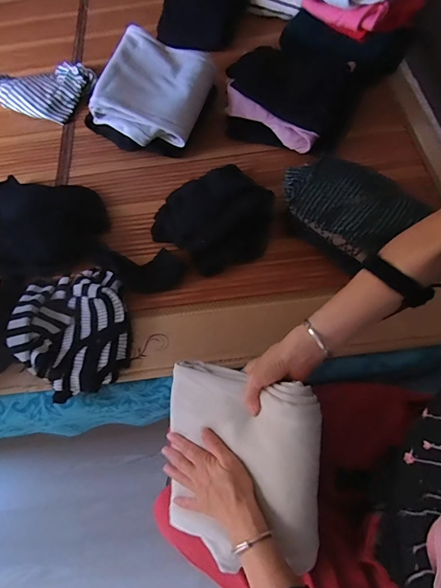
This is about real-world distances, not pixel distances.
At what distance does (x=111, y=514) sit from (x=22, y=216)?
0.863 meters

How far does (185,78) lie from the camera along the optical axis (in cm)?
79.8

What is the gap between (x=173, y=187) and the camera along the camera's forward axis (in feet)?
2.779

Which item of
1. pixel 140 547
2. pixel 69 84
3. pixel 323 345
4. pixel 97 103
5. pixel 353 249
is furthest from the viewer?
pixel 140 547

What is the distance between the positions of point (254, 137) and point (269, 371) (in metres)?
0.605

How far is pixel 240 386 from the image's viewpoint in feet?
1.639

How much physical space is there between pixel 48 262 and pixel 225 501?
52.4cm

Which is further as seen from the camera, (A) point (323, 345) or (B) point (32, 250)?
(B) point (32, 250)

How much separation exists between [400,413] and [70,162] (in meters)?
0.872

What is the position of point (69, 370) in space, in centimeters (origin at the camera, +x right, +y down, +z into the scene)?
(-25.7, 12.9, 63.1)

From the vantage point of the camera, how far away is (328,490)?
52.6 cm

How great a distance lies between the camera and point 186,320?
680 millimetres

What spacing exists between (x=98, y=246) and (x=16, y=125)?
0.524m

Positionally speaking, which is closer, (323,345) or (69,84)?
(323,345)

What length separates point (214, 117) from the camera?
0.875m

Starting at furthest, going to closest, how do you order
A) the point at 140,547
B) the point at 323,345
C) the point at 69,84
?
the point at 140,547
the point at 69,84
the point at 323,345

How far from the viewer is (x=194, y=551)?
23.63 inches

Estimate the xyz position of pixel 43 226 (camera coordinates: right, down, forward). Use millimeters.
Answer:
(-358, -137, 737)

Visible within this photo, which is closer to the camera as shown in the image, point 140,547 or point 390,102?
point 390,102

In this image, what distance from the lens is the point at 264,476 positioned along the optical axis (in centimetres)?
47.2

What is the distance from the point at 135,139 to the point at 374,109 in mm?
559

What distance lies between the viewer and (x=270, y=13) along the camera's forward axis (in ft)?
3.392

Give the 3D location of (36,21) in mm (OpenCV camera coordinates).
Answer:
(-608, -902, 1172)
